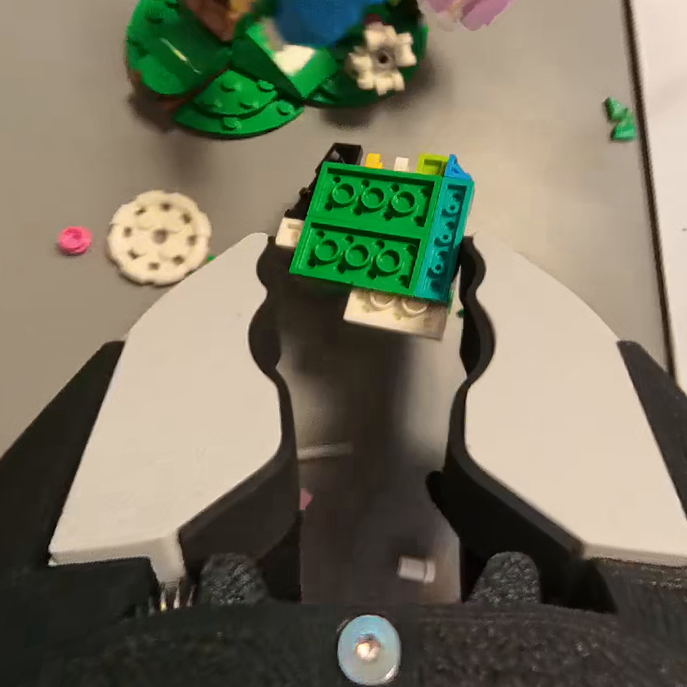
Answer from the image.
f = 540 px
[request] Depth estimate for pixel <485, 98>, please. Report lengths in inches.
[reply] 6.9 inches
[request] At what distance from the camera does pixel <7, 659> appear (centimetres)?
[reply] 6.0 centimetres
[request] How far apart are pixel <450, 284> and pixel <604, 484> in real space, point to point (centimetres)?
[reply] 6.0 centimetres
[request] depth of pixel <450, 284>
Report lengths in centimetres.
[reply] 12.0 centimetres
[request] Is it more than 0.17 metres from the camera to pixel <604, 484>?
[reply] no
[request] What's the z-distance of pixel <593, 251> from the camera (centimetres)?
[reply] 17.5 centimetres
